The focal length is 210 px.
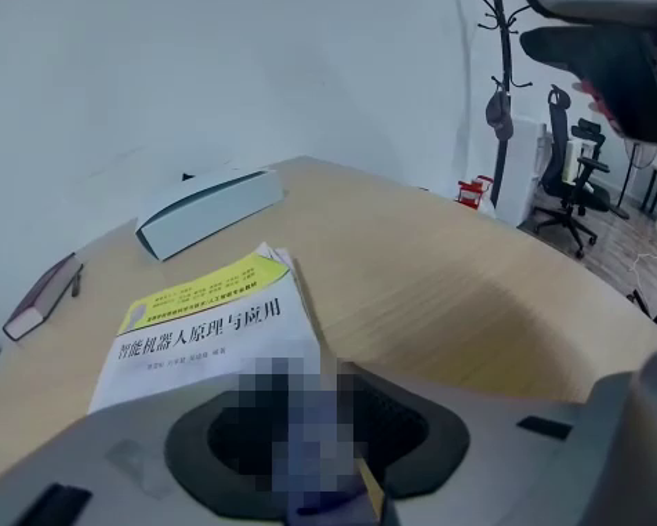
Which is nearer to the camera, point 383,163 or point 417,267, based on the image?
point 417,267

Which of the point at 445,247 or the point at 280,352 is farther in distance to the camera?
the point at 445,247

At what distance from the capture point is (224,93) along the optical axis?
0.51 metres

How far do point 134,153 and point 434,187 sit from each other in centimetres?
141.5

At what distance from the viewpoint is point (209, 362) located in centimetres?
11.6

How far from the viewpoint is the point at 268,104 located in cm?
59.4

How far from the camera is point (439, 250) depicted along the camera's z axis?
194mm

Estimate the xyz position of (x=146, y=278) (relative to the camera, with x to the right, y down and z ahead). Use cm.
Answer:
(-25.6, 2.2, 23.4)

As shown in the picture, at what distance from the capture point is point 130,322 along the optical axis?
0.15 meters

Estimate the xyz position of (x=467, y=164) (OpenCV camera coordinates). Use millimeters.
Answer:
(911, -632, 1169)

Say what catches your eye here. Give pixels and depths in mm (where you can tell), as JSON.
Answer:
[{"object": "flat pale blue folder", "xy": [210, 210], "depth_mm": 285}, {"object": "dark red book", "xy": [42, 297]}, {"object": "coat stand", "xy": [504, 86]}]

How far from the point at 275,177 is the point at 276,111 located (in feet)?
1.56

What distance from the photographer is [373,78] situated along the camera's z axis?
26.89 inches

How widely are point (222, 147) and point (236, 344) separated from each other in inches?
28.41

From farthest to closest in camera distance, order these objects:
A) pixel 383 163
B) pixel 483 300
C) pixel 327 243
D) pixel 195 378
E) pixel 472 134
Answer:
pixel 472 134, pixel 383 163, pixel 327 243, pixel 483 300, pixel 195 378

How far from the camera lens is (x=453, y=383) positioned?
0.327 ft

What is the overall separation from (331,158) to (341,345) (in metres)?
0.82

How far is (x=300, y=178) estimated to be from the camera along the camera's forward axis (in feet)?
1.57
